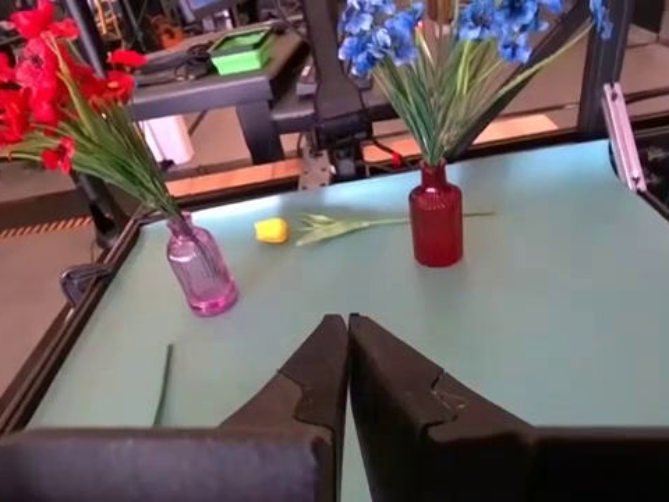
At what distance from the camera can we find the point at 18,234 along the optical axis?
274.8 cm

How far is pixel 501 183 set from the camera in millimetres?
665

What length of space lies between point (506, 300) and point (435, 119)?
7.97 inches

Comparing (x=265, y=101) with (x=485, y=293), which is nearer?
(x=485, y=293)

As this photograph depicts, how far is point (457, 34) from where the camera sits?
1.235 ft

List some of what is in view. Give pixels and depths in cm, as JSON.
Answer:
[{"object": "loose yellow tulip-like flower", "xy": [272, 229], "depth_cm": 63.6}]

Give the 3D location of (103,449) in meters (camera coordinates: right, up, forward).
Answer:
(-0.018, -0.015, 0.033)

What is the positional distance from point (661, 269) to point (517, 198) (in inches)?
7.65

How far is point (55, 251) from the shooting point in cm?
250.6

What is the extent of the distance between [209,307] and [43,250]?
8.353ft

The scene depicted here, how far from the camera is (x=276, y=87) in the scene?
0.931 metres

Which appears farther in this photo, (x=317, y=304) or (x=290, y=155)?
(x=290, y=155)

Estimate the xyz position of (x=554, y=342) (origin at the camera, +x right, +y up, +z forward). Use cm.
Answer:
(20.5, -8.6, 43.3)

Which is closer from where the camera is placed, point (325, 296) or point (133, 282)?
point (325, 296)

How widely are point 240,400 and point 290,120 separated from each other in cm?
63.9

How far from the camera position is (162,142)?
3.042m

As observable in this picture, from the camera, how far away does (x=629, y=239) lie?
52.4cm

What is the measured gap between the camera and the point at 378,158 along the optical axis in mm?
758
